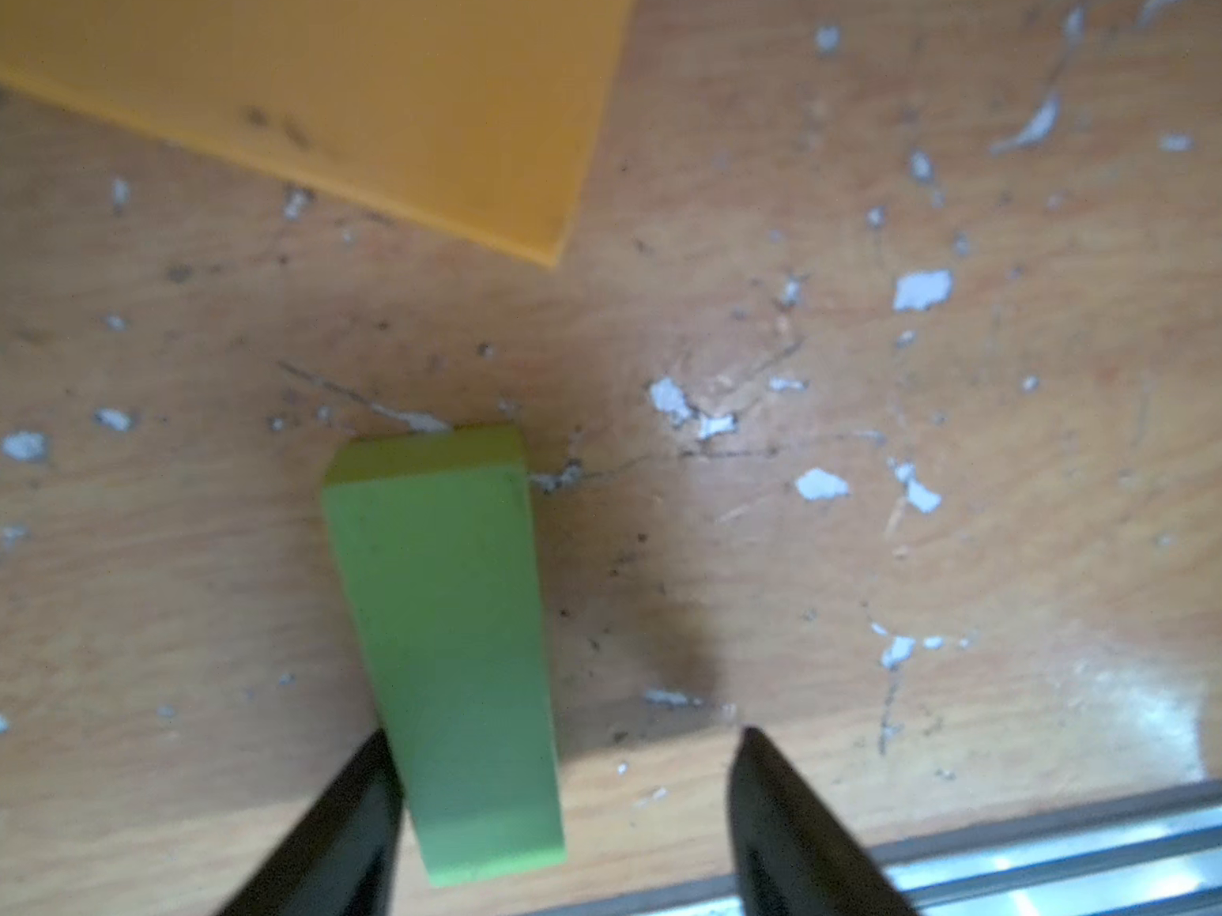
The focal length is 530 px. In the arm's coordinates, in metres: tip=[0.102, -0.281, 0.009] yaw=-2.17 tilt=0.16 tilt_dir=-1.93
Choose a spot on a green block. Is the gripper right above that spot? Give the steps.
Green block: at (443, 633)
Where the gripper would land: (554, 756)
Gap right in the picture ≈ -0.016 m
Gap up in the picture ≈ 0.035 m
Picture right, in the arm's axes = (cos(yaw), sin(yaw)) = (cos(-2.17), sin(-2.17)) = (-0.564, -0.826)
Picture up, in the arm's axes = (-sin(yaw), cos(yaw)) = (0.826, -0.564)
Move = gap right × picture right + gap up × picture up = -0.016 × (-0.564, -0.826) + 0.035 × (0.826, -0.564) = (0.038, -0.007) m
Target = tip + move = (0.102, -0.281) + (0.038, -0.007) = (0.140, -0.288) m
Length of the move = √(0.038² + (-0.007)²) = 0.039 m
Lined up (within 0.02 m)? 0.039 ≥ 0.02, so no
